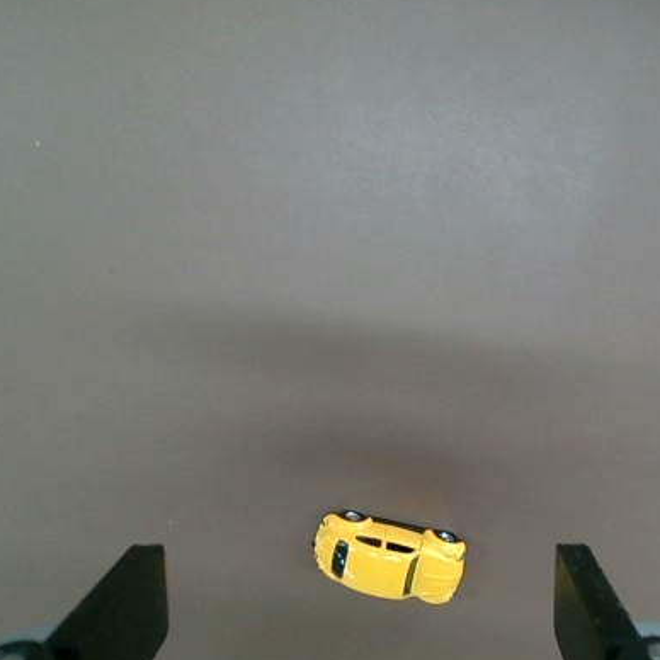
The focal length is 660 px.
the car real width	5.1 centimetres
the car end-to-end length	10.5 centimetres
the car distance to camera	43.9 centimetres
